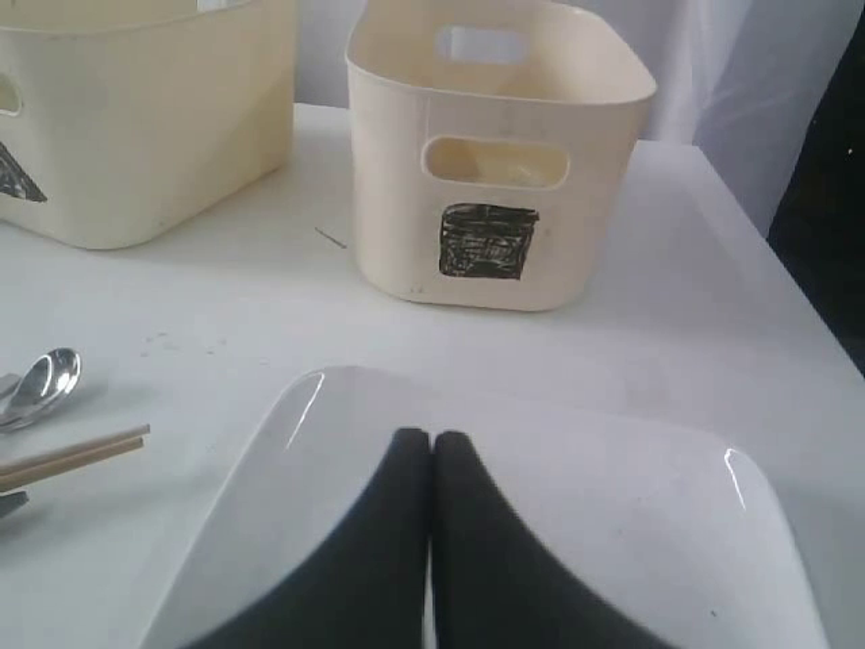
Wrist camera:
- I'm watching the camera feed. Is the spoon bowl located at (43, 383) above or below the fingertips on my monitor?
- Above.
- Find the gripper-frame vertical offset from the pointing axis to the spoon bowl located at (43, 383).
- Down by 9.7 centimetres.
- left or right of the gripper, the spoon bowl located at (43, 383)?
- Left.
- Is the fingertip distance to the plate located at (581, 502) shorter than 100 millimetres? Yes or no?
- No.
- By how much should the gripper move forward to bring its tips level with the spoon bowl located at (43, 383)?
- 22.3 centimetres.
